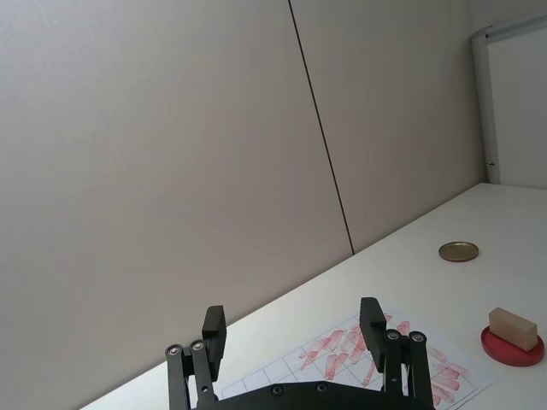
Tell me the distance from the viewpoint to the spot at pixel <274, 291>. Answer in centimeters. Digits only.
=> 65.6
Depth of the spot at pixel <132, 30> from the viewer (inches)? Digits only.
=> 18.9
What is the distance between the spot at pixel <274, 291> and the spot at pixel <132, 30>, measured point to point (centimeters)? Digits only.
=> 50.2
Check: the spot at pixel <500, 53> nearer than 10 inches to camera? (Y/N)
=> N.
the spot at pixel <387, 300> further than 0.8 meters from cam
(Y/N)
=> N.
